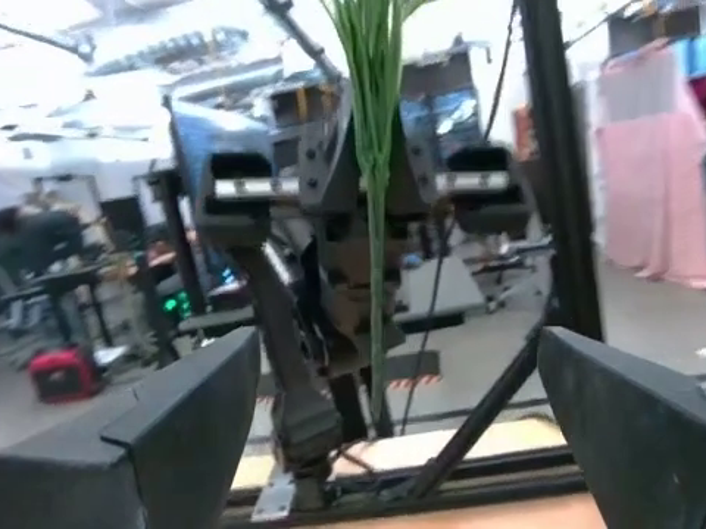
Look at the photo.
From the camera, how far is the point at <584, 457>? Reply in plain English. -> The range from the camera to the point at <584, 457> is 0.10 m.
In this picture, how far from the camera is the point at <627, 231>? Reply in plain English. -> Seen from the camera, the point at <627, 231> lies at a depth of 3.78 m.
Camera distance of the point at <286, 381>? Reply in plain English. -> In this image, the depth of the point at <286, 381> is roughly 0.59 m.
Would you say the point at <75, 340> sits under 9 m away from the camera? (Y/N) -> Y
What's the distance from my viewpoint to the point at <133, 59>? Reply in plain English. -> The camera sees the point at <133, 59> at a depth of 4.54 m.
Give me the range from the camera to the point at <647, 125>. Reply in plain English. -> From the lens, the point at <647, 125> is about 3.38 m away.
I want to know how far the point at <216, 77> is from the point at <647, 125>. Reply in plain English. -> Measured point to point, the point at <216, 77> and the point at <647, 125> are 3.92 m apart.
